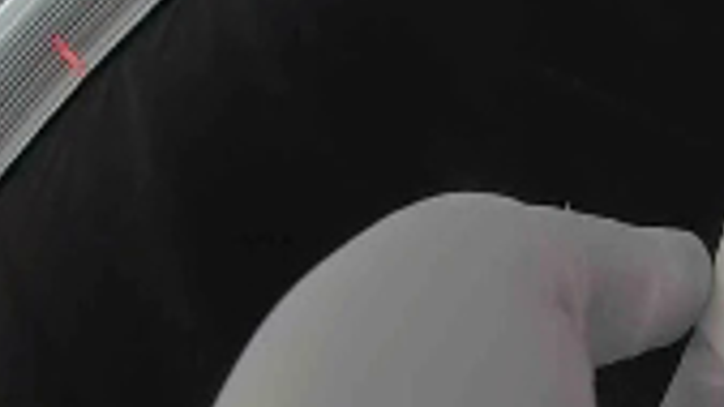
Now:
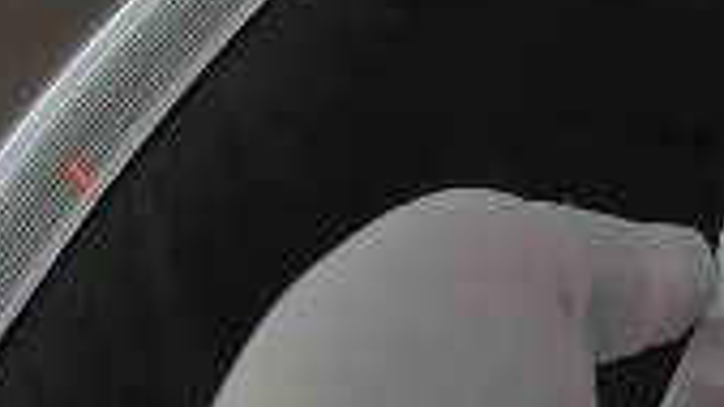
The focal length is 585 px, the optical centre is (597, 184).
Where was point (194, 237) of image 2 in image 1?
[178, 133]
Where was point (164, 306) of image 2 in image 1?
[142, 198]
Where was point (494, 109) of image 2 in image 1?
[492, 48]
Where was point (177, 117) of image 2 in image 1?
[170, 8]
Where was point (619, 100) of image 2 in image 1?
[617, 60]
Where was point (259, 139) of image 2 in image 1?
[251, 42]
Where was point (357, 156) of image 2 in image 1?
[349, 74]
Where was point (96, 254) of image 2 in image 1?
[77, 137]
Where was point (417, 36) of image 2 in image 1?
out of view
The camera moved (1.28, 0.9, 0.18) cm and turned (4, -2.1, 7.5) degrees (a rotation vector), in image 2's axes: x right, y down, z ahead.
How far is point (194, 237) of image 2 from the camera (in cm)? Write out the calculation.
Same point in image 1: (178, 133)
Lens distortion: too large to triangulate
Estimated depth: about 89.9 cm
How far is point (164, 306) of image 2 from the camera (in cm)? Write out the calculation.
Same point in image 1: (142, 198)
Lens distortion: too large to triangulate
Estimated depth: about 83.3 cm
